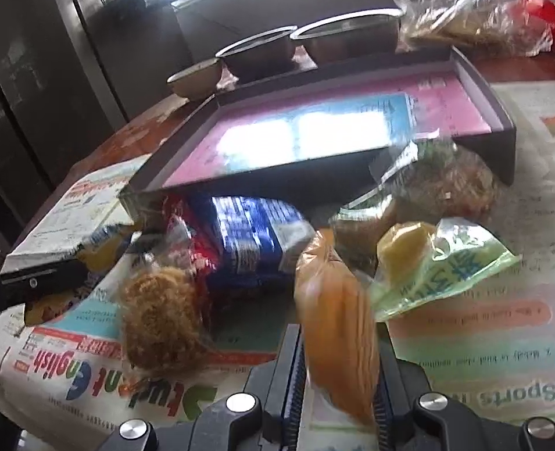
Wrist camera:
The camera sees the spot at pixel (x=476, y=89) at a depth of 25.8 cm.
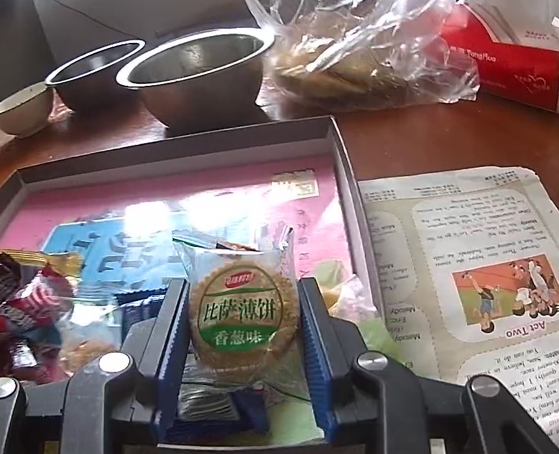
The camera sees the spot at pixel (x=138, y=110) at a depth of 46.8 cm.
